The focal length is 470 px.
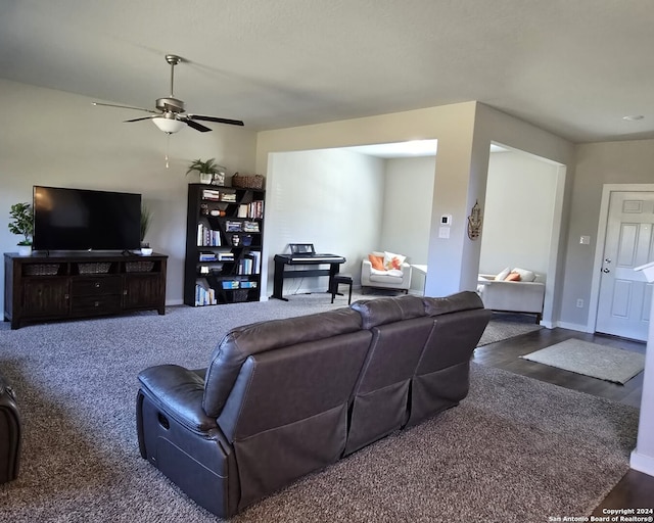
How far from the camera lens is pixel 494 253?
7797 millimetres

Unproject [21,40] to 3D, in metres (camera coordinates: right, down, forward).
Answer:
(-2.41, -1.75, 3.74)

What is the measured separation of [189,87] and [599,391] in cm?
474

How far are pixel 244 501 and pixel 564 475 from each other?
1.72 metres

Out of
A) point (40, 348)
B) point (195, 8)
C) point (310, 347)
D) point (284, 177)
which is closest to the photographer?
point (310, 347)

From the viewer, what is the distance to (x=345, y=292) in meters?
8.45

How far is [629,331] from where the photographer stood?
20.3ft

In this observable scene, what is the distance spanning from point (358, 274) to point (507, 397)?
18.4 ft

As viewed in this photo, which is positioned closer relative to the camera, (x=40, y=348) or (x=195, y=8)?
(x=195, y=8)

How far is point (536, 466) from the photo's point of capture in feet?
8.61

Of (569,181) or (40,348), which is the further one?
(569,181)

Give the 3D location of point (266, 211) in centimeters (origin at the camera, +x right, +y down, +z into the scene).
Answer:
(-93, -76, 727)

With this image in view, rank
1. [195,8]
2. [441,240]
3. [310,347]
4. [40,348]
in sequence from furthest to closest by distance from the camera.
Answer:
[441,240] → [40,348] → [195,8] → [310,347]

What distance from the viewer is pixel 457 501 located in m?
2.24

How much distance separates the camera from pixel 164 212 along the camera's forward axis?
6.36 metres

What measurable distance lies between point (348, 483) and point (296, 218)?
19.4 ft

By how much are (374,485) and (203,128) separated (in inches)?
130

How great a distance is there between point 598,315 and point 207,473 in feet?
20.1

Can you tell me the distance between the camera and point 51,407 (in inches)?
119

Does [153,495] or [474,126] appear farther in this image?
[474,126]

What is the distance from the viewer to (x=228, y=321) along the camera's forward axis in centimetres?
577

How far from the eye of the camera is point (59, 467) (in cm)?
235

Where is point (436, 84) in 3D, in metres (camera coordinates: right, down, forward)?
(0.98, -1.58, 4.22)
